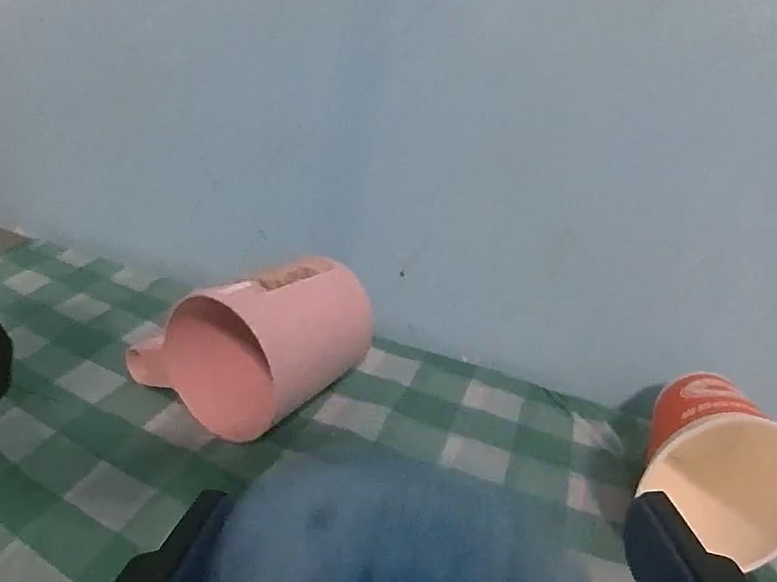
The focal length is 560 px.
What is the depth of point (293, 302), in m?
0.255
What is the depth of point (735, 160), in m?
0.284
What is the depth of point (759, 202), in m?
0.290
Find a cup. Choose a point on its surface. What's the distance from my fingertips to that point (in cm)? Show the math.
Where the fingertips would meet: pixel (441, 507), depth ≈ 12.9 cm
Cup: pixel (242, 351), depth ≈ 29.9 cm
Forward = object depth − fingertip depth = 29.9 − 12.9 = 17.0 cm
Right of the fingertips ≈ -10.9 cm
Down from the fingertips ≈ -3.8 cm
Distance = √(forward² + right² + down²) = √(17.0² + (-10.9)² + (-3.8)²) = 20.5 cm
